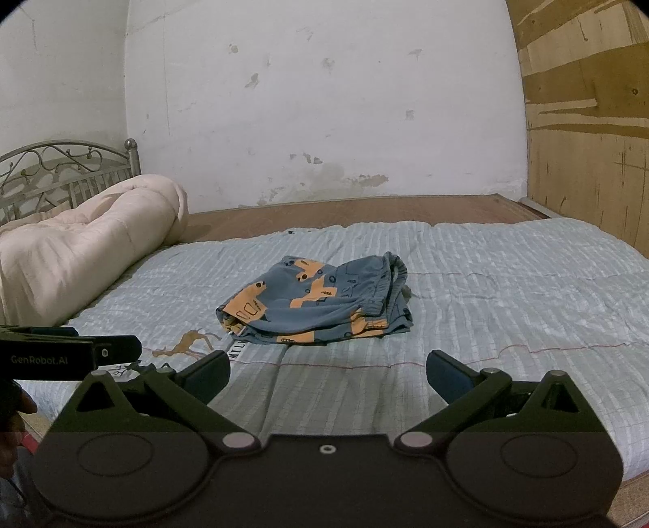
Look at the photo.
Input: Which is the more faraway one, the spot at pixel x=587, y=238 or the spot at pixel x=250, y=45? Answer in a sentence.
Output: My answer is the spot at pixel x=250, y=45.
